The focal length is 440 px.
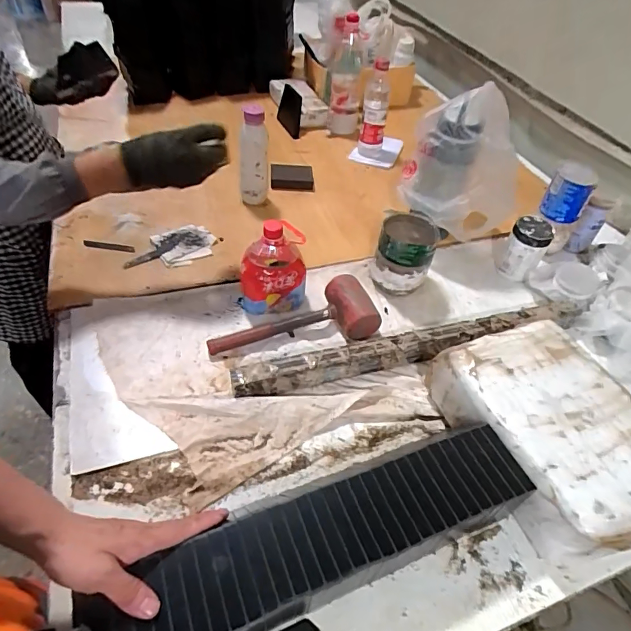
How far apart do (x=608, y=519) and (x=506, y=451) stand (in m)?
0.112

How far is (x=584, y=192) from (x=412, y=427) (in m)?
0.560

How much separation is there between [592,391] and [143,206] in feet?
2.789

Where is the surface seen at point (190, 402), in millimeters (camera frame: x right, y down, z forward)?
(-173, 121, 611)

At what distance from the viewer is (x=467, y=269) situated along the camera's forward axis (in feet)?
2.893

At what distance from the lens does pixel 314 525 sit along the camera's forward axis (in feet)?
1.466

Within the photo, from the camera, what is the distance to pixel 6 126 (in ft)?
2.455

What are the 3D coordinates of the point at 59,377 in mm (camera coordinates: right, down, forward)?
(-370, 90, 637)

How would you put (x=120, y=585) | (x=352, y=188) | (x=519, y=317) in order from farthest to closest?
(x=352, y=188) → (x=519, y=317) → (x=120, y=585)

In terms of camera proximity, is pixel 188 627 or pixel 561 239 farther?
pixel 561 239

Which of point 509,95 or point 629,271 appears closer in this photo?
point 629,271

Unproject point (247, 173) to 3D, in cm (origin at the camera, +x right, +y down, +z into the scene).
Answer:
(-13.9, -28.9, 89.6)

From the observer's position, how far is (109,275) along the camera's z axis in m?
0.768

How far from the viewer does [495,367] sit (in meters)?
0.584

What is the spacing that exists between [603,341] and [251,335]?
596 mm

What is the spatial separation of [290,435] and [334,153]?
2.647ft

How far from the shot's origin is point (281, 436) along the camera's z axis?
603 millimetres

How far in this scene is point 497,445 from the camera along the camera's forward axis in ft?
1.718

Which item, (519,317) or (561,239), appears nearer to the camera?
(519,317)

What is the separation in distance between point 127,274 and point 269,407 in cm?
37.2

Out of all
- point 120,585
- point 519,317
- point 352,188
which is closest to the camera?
point 120,585

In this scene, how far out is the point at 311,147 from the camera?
1.145m

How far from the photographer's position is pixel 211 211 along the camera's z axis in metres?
0.929
